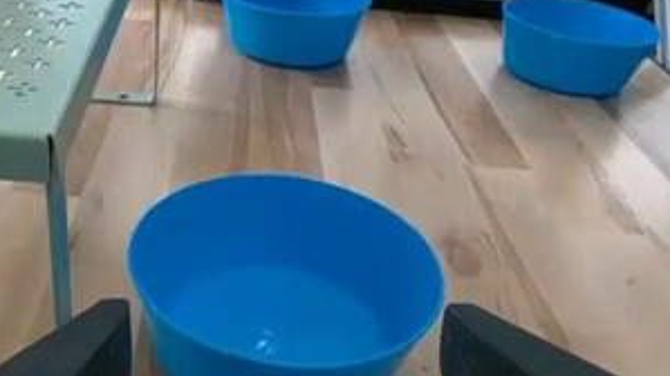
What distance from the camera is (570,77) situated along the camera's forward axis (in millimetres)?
615

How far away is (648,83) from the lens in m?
0.680

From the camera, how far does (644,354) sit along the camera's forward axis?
13.90 inches

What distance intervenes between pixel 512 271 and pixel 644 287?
7.0 centimetres

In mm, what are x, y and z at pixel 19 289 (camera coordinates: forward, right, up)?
(314, -144, -47)

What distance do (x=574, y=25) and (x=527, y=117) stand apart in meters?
0.153

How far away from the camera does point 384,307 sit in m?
0.317

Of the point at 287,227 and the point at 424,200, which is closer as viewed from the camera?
the point at 287,227

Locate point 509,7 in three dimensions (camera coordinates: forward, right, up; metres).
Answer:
(0.662, 0.148, 0.156)

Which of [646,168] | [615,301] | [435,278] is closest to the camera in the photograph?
[435,278]

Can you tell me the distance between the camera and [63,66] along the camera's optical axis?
193 mm

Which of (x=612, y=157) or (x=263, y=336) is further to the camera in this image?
(x=612, y=157)

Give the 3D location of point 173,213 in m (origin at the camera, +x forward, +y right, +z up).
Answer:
(0.302, -0.069, -0.011)

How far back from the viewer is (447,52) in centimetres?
68.4

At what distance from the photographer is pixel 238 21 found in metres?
0.584

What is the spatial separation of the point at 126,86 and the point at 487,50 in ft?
1.137

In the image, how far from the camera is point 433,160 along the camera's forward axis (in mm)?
498

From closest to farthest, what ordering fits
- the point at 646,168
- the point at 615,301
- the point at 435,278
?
1. the point at 435,278
2. the point at 615,301
3. the point at 646,168

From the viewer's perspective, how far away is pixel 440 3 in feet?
2.551

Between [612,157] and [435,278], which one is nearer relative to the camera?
[435,278]

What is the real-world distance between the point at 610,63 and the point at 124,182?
39.8cm

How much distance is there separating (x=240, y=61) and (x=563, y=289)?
32.7 centimetres

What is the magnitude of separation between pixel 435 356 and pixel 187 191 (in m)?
0.130
